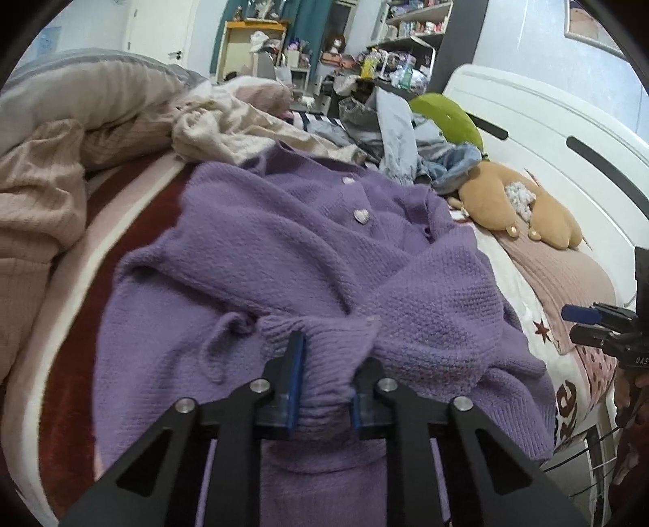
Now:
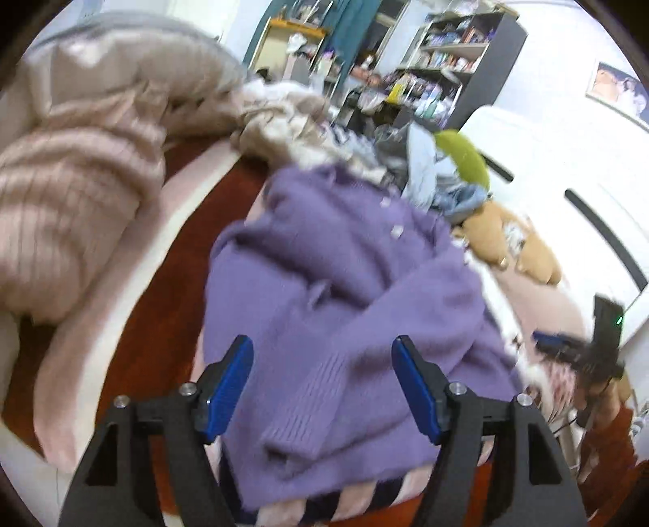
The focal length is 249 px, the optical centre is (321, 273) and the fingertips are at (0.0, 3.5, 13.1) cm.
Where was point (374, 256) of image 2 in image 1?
[318, 261]
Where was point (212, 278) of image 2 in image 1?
[105, 323]
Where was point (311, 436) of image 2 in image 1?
out of view
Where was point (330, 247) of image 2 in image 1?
[239, 260]
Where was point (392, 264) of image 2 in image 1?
[347, 268]
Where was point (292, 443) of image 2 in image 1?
out of view
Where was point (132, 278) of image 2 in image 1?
[52, 332]
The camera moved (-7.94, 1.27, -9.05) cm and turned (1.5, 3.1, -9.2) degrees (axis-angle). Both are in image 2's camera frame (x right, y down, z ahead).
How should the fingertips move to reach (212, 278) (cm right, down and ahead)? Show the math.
In image 1: (105, 323)
Lens distortion: too large to triangulate
Depth ≈ 21.1 cm
Right of the camera ≈ -9.9 cm
Down from the camera ≈ 0.4 cm
Offset = (right, down, depth) − fingertips = (-9.9, 0.4, 21.1) − (0.0, 3.5, 13.1) = (-9.9, -3.1, 8.0) cm
If I closed now, would that point be between the fingertips? no
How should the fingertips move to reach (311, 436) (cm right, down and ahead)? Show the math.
In image 1: out of view, so can't triangulate
Depth ≈ 13.8 cm
Right of the camera ≈ -0.7 cm
Down from the camera ≈ 10.7 cm
Offset = (right, down, depth) − fingertips = (-0.7, 10.7, 13.8) − (0.0, 3.5, 13.1) = (-0.7, 7.2, 0.7) cm
If I closed now, would that point be between the fingertips? no
